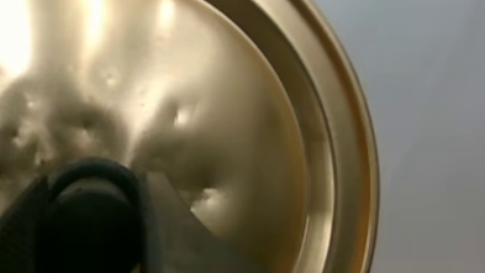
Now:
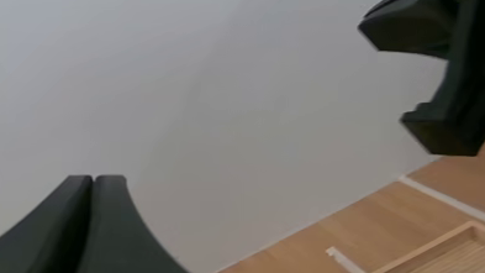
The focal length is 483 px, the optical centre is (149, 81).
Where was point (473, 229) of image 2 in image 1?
out of view
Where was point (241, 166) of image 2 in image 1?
[461, 226]
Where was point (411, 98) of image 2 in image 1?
out of view
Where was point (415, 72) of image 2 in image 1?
out of view
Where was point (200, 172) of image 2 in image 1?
[420, 242]
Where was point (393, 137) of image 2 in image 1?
out of view
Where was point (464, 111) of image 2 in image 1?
out of view
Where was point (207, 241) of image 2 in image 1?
out of view
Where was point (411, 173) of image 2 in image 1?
out of view
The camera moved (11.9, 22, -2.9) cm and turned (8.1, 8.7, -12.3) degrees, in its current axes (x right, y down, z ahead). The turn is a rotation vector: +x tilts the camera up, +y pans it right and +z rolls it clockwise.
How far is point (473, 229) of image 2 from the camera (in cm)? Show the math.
Match in image 1: out of view, so can't triangulate
Depth by eye ≈ 52.2 cm
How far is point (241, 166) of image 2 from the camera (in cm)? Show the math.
Match in image 1: (461, 226)
Lens distortion: too large to triangulate
Depth by eye ≈ 62.2 cm
